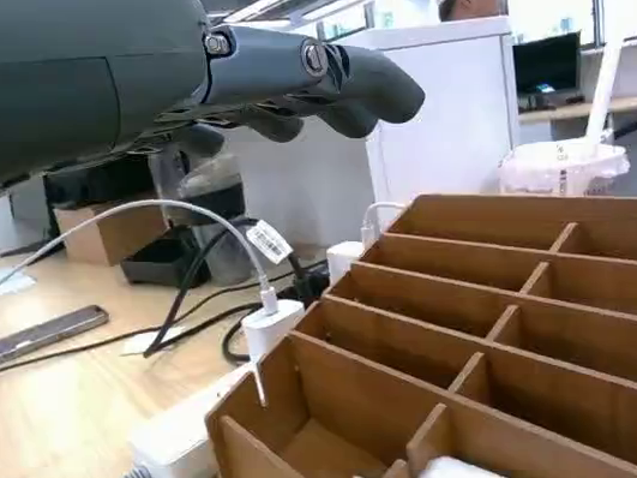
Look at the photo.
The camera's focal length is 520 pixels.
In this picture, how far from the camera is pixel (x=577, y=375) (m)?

0.163

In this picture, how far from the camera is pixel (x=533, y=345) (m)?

0.198

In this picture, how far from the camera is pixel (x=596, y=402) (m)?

0.161

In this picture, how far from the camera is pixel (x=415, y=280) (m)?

0.239

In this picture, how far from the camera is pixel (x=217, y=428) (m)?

0.228

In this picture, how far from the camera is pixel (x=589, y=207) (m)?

0.220

